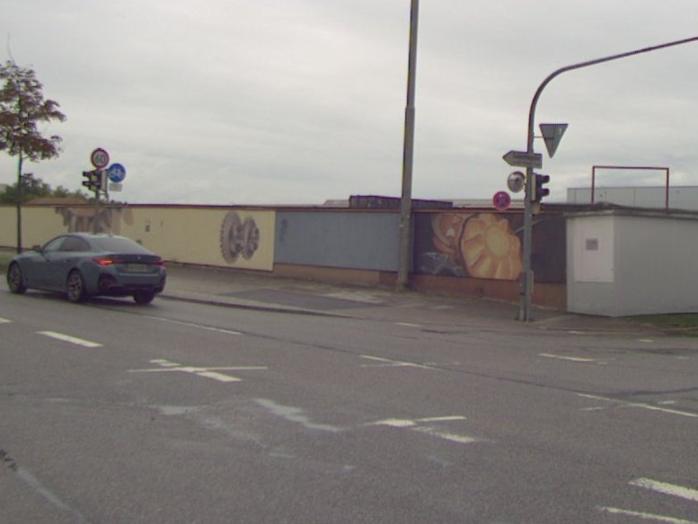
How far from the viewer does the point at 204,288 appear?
24712 millimetres

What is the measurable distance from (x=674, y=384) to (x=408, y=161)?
50.8ft

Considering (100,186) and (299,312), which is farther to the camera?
(100,186)

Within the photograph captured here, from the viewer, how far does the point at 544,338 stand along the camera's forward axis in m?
16.1

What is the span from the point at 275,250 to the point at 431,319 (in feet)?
39.0

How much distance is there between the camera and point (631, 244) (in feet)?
69.0

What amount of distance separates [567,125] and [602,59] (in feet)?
4.93

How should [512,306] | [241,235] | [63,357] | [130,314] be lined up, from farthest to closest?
[241,235], [512,306], [130,314], [63,357]

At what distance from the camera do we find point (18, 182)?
30525 mm

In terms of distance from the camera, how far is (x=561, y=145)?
64.1 ft

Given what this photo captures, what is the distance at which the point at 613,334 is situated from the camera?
695 inches

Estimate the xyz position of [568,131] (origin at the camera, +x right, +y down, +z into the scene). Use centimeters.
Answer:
(477, -273, 1929)

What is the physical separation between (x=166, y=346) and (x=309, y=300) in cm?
1051

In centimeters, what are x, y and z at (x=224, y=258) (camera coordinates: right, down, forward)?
(-447, -12, 3206)

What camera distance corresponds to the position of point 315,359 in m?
11.3

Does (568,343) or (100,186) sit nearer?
(568,343)

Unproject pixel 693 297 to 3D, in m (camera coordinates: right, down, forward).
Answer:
(8.32, 0.82, 21.54)

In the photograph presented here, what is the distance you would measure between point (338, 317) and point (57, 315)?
5663mm

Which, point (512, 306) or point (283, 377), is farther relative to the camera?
point (512, 306)

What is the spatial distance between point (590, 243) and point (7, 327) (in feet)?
45.6

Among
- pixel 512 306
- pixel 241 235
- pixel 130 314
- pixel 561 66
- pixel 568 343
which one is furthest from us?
pixel 241 235

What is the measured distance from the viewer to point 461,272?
24305 mm

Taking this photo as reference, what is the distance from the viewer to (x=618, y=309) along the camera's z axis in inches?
833
